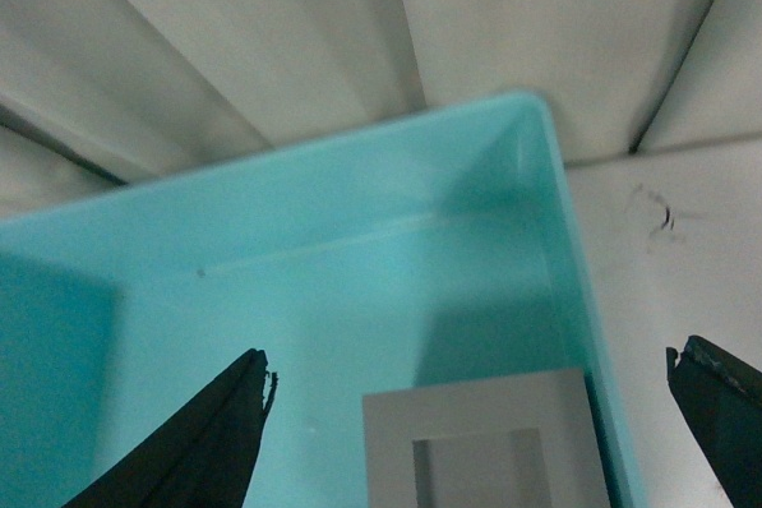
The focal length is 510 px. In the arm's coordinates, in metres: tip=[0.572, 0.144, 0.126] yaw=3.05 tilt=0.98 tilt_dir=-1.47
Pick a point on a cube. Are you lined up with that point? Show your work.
Cube: pixel (480, 462)
Where the gripper would land, going straight down: (504, 411)
Gap right in the image ≈ -0.012 m
Gap up in the image ≈ -0.017 m
Image right, in the arm's axes = (cos(yaw), sin(yaw)) = (cos(3.05), sin(3.05)) = (-0.996, 0.091)
Image up, in the arm's axes = (-sin(yaw), cos(yaw)) = (-0.091, -0.996)
Move = gap right · image right + gap up · image up = -0.012 · (-0.996, 0.091) + (-0.017) · (-0.091, -0.996) = (0.013, 0.016) m
Target = tip + move = (0.572, 0.144) + (0.013, 0.016) = (0.585, 0.160) m
Length of the move = √(0.013² + 0.016²) = 0.021 m
Lined up (within 0.02 m)? 0.021 ≥ 0.02, so no
